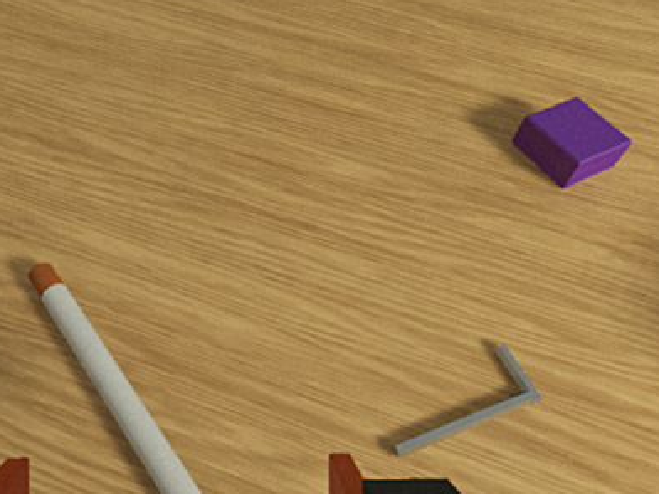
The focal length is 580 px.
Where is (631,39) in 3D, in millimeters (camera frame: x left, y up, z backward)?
(-182, 128, -381)

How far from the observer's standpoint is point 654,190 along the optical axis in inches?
12.01

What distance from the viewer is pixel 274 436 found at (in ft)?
0.681

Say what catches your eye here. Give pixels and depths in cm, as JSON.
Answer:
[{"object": "block", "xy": [570, 141], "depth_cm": 29.0}, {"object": "hex key", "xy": [476, 415], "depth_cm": 21.9}, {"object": "pen", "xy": [131, 417], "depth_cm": 19.3}]

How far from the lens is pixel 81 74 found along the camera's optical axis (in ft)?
0.992

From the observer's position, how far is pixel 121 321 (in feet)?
0.732

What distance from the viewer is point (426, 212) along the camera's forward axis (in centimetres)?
27.8

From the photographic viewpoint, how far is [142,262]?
24.0cm

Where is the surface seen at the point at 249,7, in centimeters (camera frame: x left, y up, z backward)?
(5.1, 15.0, -35.7)

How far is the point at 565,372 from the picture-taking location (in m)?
0.240

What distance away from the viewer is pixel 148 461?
0.187 metres
